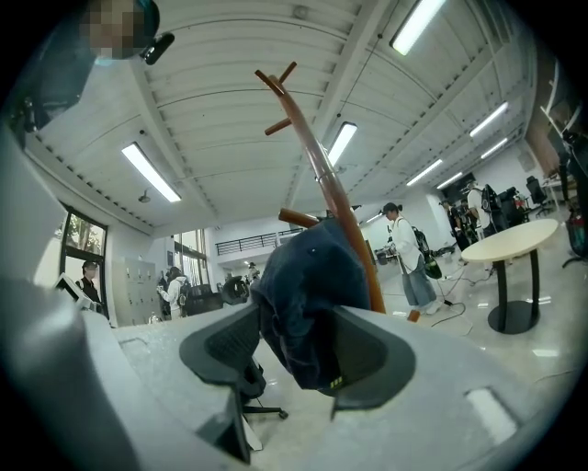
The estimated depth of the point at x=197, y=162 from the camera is 5.5 feet.
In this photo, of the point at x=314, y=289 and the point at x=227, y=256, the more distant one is the point at x=227, y=256.
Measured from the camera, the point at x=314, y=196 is 12.4 feet away.
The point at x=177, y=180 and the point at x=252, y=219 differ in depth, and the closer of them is the point at x=177, y=180.
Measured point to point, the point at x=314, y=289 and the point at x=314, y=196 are 12.7 feet apart.
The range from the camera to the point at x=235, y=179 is 7.7 feet.
